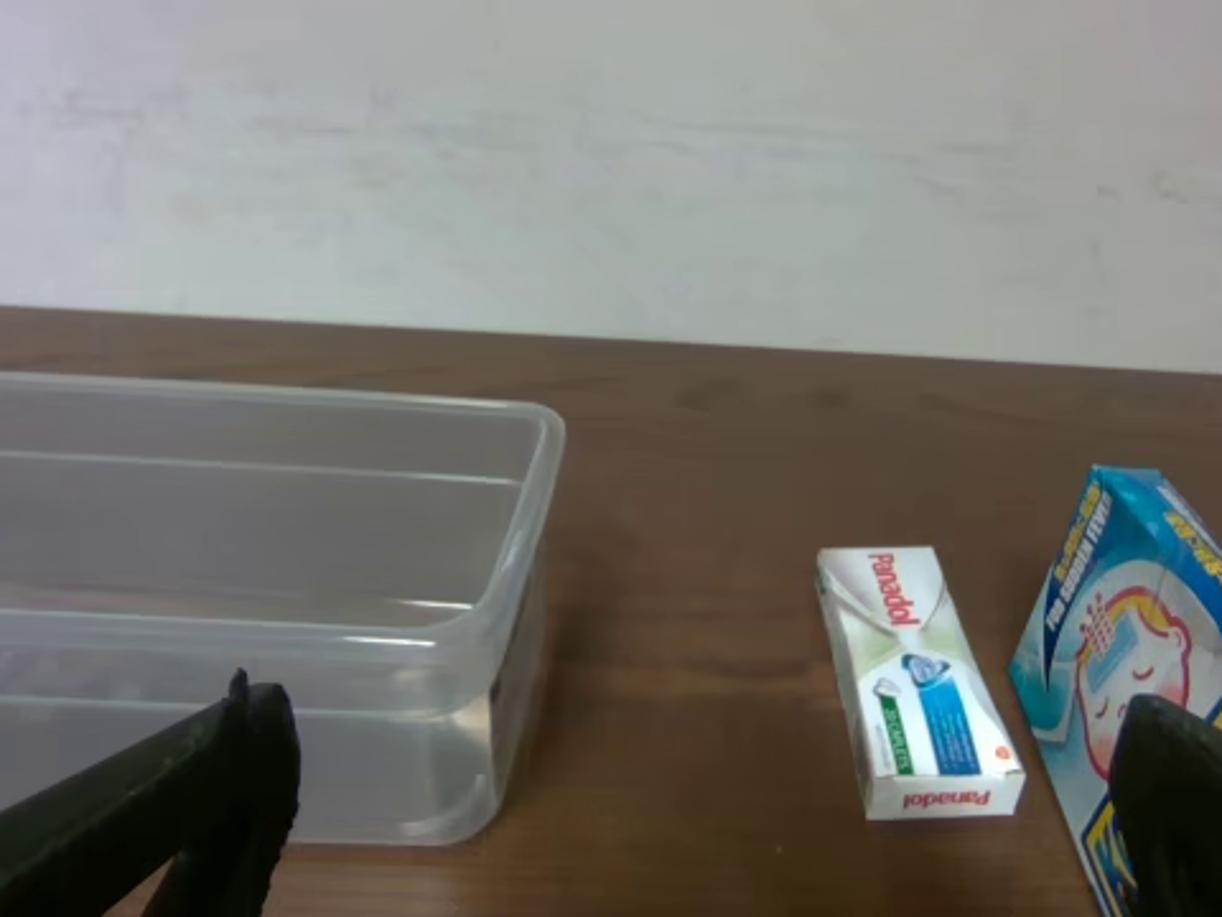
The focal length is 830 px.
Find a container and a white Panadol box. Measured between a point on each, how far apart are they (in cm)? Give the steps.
Container: pixel (164, 533), depth ≈ 33.8 cm
White Panadol box: pixel (940, 765), depth ≈ 27.0 cm
Difference in the image plane ≈ 30.9 cm
Depth difference = 33.8 - 27.0 = 6.8 cm
Straight-line distance = sqrt(difference in the image plane^2 + depth difference^2) = sqrt(30.9^2 + 6.8^2) = 31.6 cm
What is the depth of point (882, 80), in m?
0.523
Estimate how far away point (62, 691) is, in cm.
22.1
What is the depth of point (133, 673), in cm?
21.7
